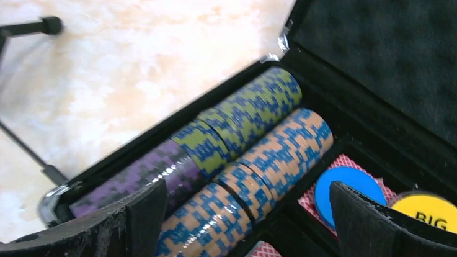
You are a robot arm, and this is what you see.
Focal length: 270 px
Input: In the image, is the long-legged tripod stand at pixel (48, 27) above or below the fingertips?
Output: above
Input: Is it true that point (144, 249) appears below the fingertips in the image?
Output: yes
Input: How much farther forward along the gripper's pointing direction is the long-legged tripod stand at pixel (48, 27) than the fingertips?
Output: 7.1 inches
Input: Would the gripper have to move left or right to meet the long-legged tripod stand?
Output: left
